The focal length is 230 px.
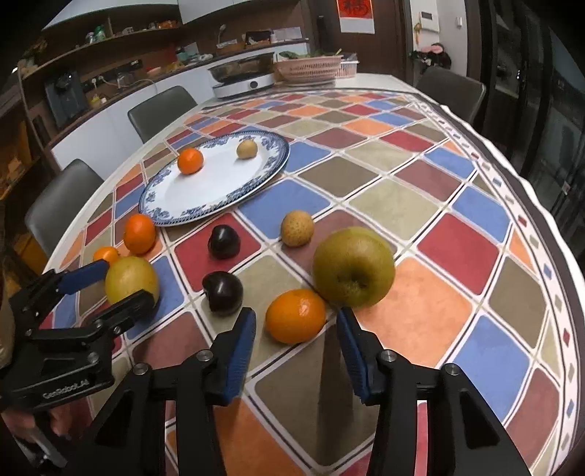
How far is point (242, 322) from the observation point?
0.104 meters

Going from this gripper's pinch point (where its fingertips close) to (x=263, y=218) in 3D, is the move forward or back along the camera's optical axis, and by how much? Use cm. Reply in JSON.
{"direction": "forward", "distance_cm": 7.4}

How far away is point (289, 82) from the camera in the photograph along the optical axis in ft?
2.057

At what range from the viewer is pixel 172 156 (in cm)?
36.7

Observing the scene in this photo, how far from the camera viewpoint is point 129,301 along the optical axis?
0.371 feet

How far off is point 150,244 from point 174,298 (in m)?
0.075

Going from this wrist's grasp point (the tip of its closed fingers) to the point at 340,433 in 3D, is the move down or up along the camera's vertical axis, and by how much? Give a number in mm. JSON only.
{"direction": "down", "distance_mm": 61}

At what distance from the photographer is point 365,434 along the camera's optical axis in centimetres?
8.8

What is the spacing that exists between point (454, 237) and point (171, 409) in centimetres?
25.6

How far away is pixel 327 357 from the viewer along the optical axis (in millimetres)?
122

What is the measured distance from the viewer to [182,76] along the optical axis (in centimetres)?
111.6

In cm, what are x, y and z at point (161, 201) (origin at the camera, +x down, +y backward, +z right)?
(-6.6, -24.8, -17.3)

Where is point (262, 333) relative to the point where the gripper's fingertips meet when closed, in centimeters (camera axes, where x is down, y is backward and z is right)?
(1.5, -0.7, -2.3)

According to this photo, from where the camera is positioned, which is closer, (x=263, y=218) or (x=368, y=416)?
(x=368, y=416)

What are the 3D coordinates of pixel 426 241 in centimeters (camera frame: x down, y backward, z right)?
(-0.9, -16.2, 10.7)

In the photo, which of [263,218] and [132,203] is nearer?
[263,218]

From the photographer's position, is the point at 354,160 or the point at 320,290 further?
the point at 354,160

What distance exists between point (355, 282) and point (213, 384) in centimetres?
8.4

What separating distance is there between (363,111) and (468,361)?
1.475 ft

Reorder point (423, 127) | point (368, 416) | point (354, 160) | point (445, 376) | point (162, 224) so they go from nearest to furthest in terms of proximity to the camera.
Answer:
point (445, 376), point (368, 416), point (162, 224), point (354, 160), point (423, 127)

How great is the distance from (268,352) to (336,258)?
70 millimetres

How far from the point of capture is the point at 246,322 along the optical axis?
0.107m

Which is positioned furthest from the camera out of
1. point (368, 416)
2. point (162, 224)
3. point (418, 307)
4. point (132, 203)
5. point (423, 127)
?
point (423, 127)

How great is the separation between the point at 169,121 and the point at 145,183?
67.9cm

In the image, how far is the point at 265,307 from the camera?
148 millimetres

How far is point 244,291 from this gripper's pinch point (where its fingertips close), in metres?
0.049

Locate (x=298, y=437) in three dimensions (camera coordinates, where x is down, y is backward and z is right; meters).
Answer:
(0.101, -0.093, 0.001)
